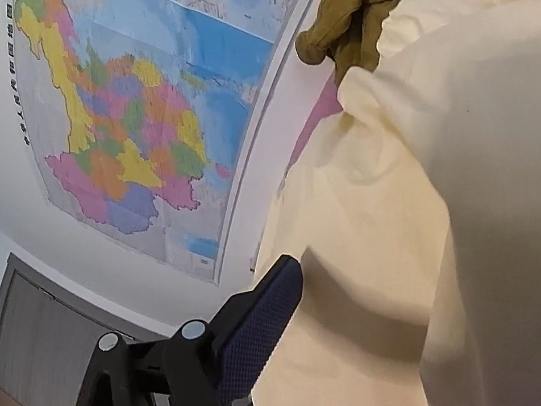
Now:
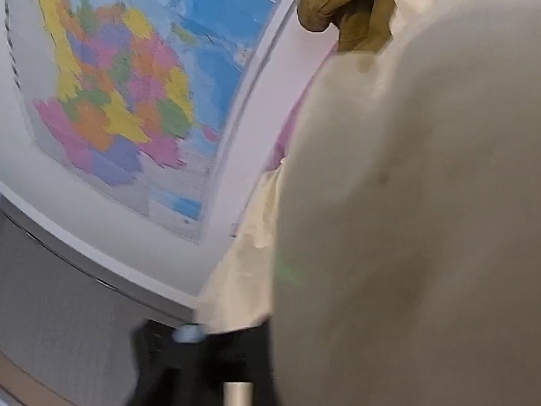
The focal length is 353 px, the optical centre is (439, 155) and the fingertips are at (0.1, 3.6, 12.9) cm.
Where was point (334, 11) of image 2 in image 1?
[329, 44]
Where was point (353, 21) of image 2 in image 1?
[346, 51]
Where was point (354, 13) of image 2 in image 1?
[347, 44]
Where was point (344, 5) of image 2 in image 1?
[338, 38]
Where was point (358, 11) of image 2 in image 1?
[350, 41]
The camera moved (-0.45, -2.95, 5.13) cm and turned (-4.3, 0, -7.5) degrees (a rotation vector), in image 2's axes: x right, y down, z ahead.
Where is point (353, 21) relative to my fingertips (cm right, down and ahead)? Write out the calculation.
Same point in image 1: (346, 51)
Lens distortion: too large to triangulate
Estimated depth: about 27.8 cm
Right of the camera: about -7.3 cm
Down from the camera: about -11.4 cm
Offset = (right, down, depth) - fingertips = (-7.3, -11.4, 27.8) - (0.1, 3.6, 12.9) = (-7.4, -15.0, 14.9) cm
If I closed now, would that point be between the fingertips? no
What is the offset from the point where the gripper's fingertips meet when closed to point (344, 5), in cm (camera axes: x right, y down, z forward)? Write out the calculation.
Same point in image 1: (338, 38)
Lens distortion: too large to triangulate
Estimated depth: about 27.3 cm
Right of the camera: about -8.0 cm
Down from the camera: about -12.8 cm
Offset = (right, down, depth) - fingertips = (-8.0, -12.8, 27.3) - (0.1, 3.6, 12.9) = (-8.1, -16.4, 14.4) cm
If I closed now, would that point be between the fingertips? no
